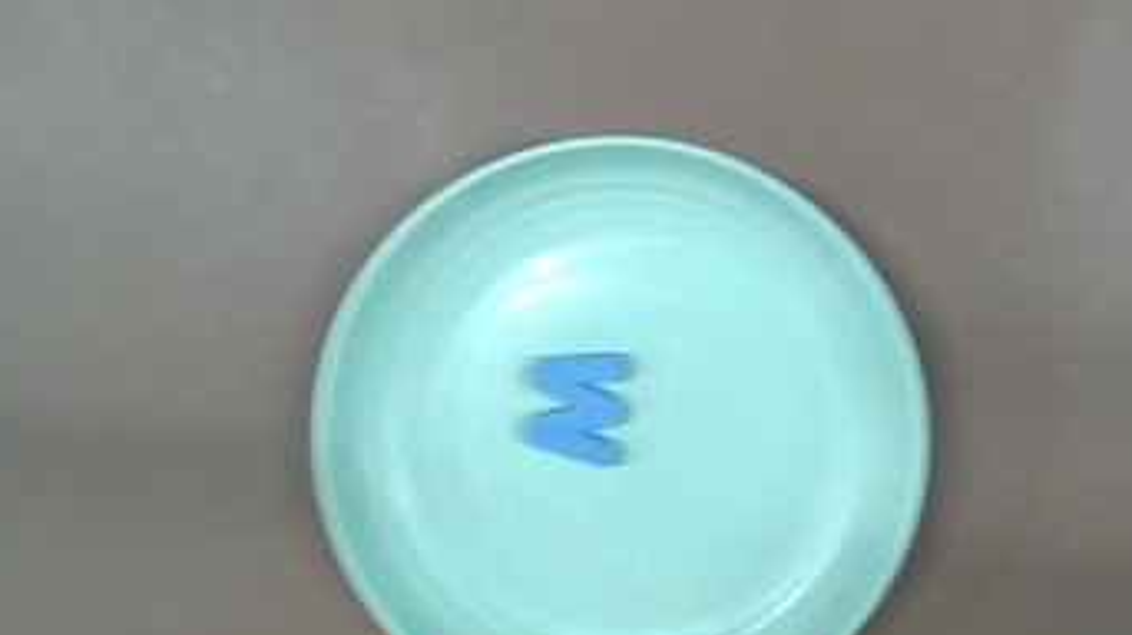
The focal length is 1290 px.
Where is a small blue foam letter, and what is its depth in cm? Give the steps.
Position in the image: (570, 378)
Edge pixels: (571, 459), (584, 353)
Apparent size = √((584 − 571)² + (459 − 353)²) = 107 px
Real size ≈ 3.6 cm
Depth = focal length × real size / apparent size = 1290 × 3.6 / 107 = 43.4 cm
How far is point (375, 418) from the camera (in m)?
0.432
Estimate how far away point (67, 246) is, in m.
0.441
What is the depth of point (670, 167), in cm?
41.8
